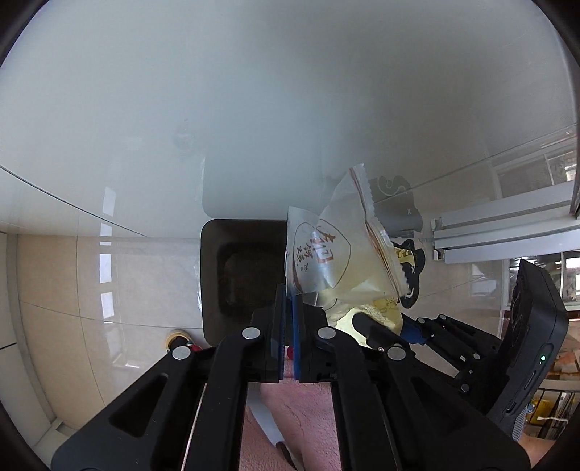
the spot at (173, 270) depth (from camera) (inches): 23.6
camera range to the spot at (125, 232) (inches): 18.1
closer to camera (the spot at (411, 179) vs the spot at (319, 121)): spot at (319, 121)
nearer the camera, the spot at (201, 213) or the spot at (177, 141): spot at (177, 141)
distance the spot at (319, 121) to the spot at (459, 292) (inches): 55.0
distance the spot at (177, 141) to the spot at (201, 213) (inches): 8.4
